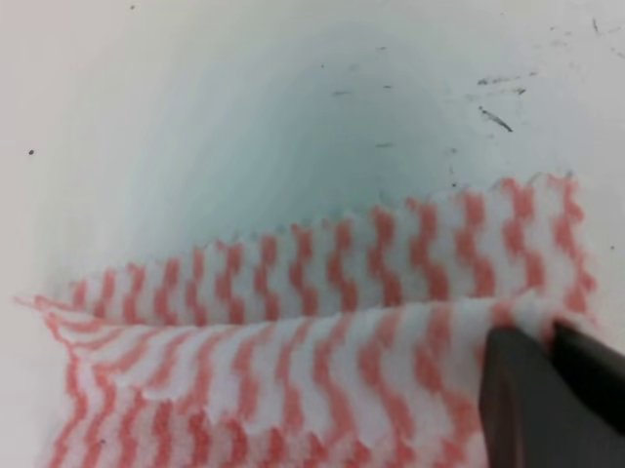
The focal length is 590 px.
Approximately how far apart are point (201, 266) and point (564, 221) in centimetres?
12.0

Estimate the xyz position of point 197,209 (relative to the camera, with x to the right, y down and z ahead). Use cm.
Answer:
(-3.9, -1.6, 22.3)

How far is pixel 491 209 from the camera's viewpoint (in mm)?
178

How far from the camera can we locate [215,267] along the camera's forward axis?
0.693ft

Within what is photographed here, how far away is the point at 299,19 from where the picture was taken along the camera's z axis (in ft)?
0.741

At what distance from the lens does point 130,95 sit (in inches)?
9.79

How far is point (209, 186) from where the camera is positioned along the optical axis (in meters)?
0.223

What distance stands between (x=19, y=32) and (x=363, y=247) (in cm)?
20.7

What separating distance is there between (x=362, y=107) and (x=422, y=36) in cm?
3.1

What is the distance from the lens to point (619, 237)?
168mm

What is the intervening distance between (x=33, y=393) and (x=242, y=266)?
0.312 ft

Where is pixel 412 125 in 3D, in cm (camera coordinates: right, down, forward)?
(3.7, -4.2, 19.8)

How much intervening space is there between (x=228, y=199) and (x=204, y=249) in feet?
0.067

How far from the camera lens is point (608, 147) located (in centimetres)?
17.4

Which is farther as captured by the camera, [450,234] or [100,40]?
[100,40]

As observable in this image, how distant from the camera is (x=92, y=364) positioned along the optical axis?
0.203 m

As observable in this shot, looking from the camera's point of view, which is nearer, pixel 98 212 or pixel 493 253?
pixel 493 253

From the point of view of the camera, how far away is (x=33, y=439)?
21.9cm

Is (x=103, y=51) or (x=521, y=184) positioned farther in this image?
(x=103, y=51)

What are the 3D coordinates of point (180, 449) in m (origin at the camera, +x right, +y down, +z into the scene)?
(-0.037, 0.061, 0.183)

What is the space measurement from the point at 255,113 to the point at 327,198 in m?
0.047
